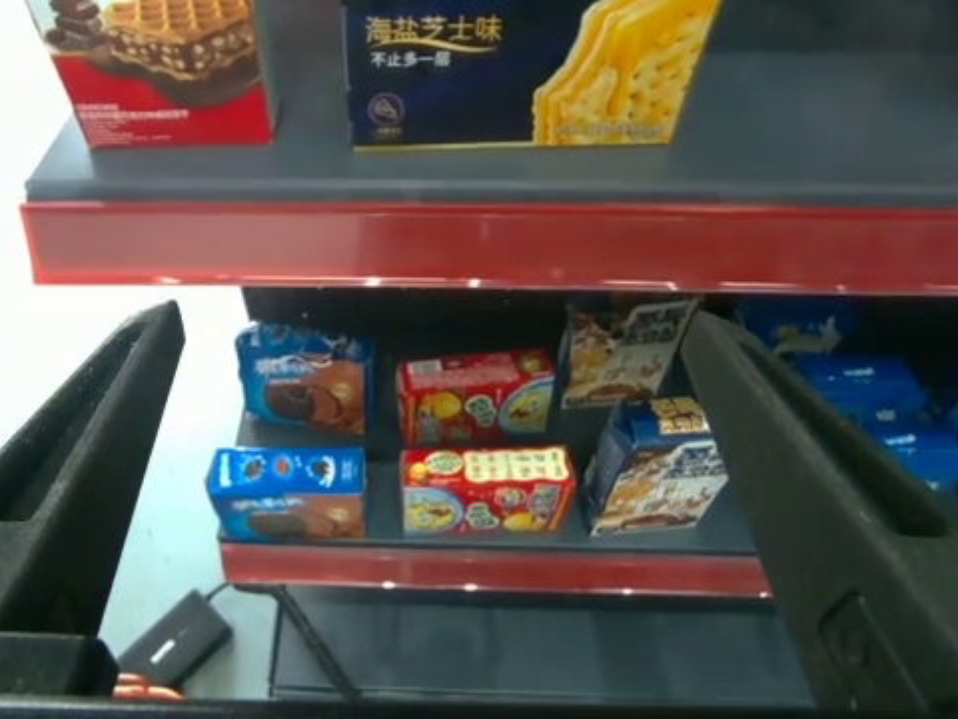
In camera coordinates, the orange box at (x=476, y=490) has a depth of 57.6 centimeters.
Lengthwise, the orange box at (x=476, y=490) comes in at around 14.6 centimeters.
